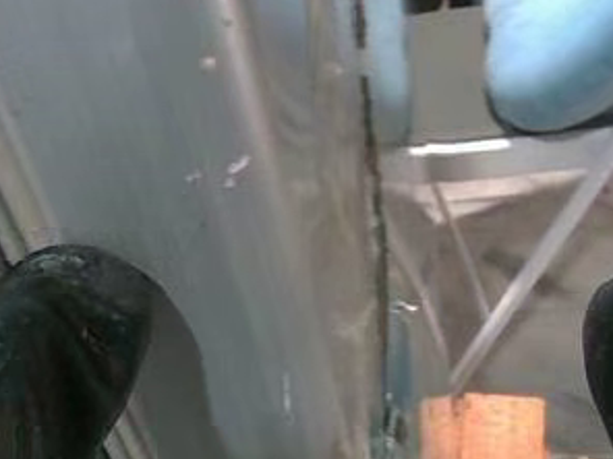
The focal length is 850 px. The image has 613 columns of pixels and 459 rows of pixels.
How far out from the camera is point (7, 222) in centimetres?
9.9

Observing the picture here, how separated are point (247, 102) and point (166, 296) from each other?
26 millimetres

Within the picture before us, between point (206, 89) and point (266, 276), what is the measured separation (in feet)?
0.081

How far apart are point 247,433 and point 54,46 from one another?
5.7cm

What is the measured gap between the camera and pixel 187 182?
0.093m

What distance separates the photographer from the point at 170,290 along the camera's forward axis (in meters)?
0.100

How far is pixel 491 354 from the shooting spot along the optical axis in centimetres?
117.1

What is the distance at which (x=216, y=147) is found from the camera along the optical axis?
3.60 inches

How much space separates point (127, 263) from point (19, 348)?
25 mm

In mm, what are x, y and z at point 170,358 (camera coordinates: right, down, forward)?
(-17, 16, 106)

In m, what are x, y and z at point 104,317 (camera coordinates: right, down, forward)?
(-0.021, 0.009, 0.089)

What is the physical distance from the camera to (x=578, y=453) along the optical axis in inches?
40.10

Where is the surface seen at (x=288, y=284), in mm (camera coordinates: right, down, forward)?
(-2, 7, 103)

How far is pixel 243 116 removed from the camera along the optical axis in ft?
0.300

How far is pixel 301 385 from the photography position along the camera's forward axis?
0.363 feet

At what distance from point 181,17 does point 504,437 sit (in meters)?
0.798

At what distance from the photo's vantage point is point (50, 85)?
8.7cm
